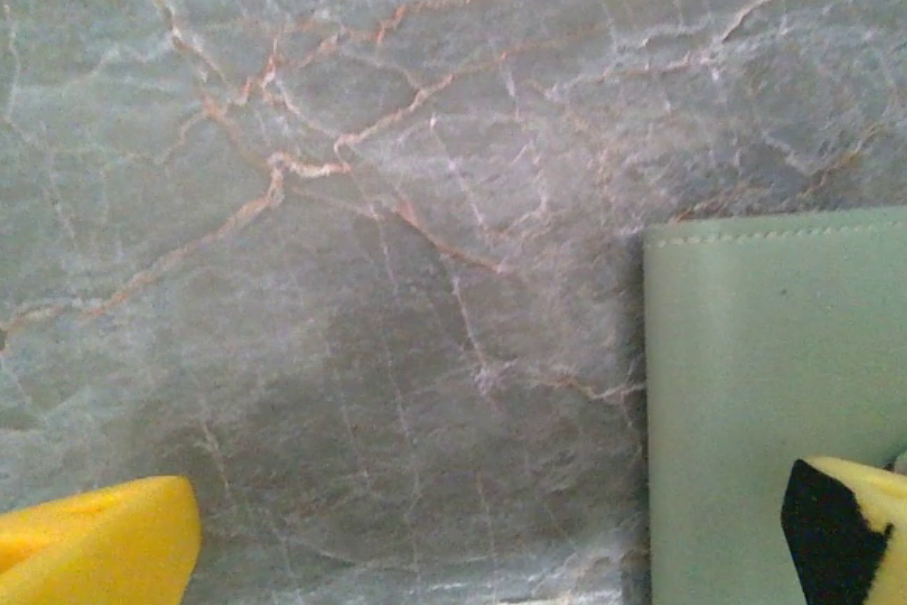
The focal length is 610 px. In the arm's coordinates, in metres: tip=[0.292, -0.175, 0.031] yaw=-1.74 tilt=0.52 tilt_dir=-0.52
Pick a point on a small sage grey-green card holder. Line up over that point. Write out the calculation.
Small sage grey-green card holder: at (811, 333)
Going straight down, the gripper lands at: (468, 453)
Gap right in the picture ≈ 0.058 m
Gap up in the picture ≈ 0.022 m
Picture right, in the arm's axes = (cos(yaw), sin(yaw)) = (cos(-1.74), sin(-1.74)) = (-0.168, -0.986)
Picture up, in the arm's axes = (-sin(yaw), cos(yaw)) = (0.986, -0.168)
Move = gap right · picture right + gap up · picture up = 0.058 · (-0.168, -0.986) + 0.022 · (0.986, -0.168) = (0.012, -0.061) m
Goal = tip + move = (0.292, -0.175) + (0.012, -0.061) = (0.304, -0.236) m
Distance to move = √(0.012² + (-0.061)²) = 0.062 m
Lined up before the move (within 0.02 m)? 0.062 ≥ 0.02, so no
